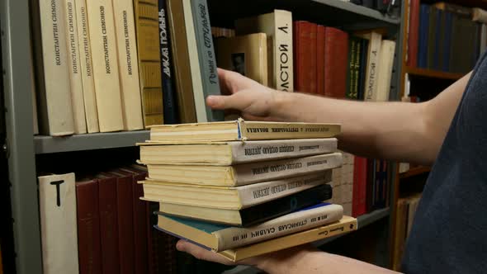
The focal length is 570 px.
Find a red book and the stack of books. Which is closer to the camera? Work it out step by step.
Red book: pixel (304, 56), depth ≈ 110.8 cm
Stack of books: pixel (245, 185), depth ≈ 68.5 cm
Comparison: 68.5 < 110.8
Answer: stack of books
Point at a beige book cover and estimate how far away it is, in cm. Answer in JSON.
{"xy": [234, 151], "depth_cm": 65.7}
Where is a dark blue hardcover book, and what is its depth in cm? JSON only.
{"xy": [423, 35], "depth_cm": 151.5}
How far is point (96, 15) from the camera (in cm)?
78.6
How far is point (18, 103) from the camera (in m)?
0.720
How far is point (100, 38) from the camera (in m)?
0.792
